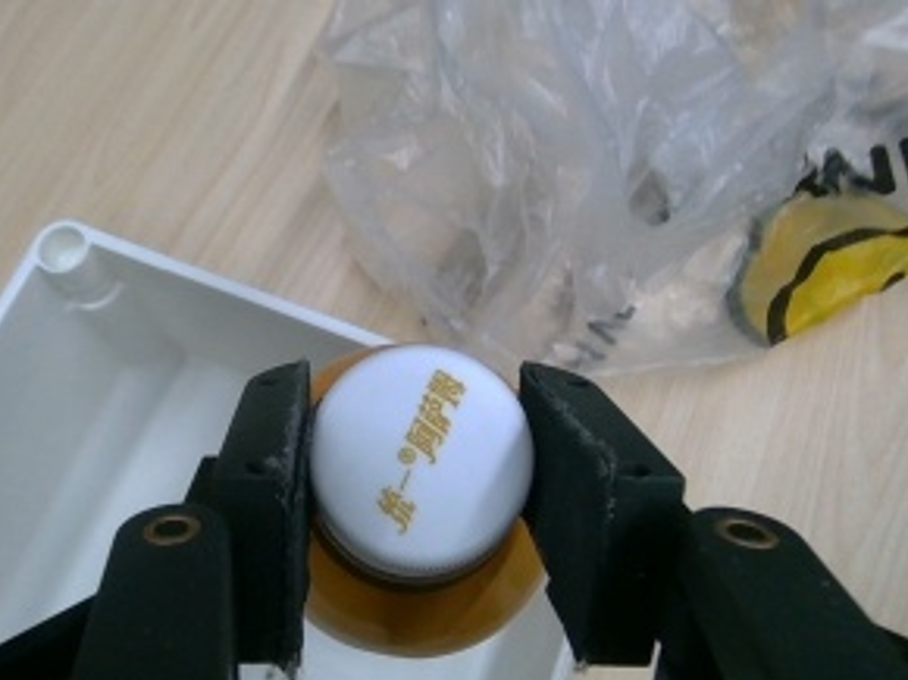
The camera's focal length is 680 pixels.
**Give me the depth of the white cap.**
Roughly 90 mm.

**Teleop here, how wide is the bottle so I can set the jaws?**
Roughly 27 mm.

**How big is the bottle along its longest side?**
Roughly 47 mm.

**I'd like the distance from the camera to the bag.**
Roughly 222 mm.

